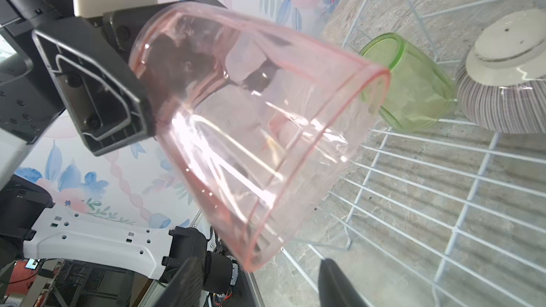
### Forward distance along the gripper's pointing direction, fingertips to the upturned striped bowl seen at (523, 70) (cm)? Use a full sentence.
Only counting the approach direction, the upturned striped bowl seen at (523, 70) is forward of the fingertip plane by 13.2 cm.

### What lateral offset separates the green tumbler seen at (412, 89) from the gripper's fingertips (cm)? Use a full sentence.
Laterally, the green tumbler seen at (412, 89) lies away from the gripper tips by 16.6 cm to the right.

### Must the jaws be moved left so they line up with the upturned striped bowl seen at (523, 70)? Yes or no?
no

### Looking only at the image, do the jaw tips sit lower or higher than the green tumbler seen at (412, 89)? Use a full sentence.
In the image, the jaw tips appear lower than the green tumbler seen at (412, 89).

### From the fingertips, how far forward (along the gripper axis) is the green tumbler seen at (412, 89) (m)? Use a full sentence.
The gripper's remaining advance to be level with the green tumbler seen at (412, 89) is 0.191 m.

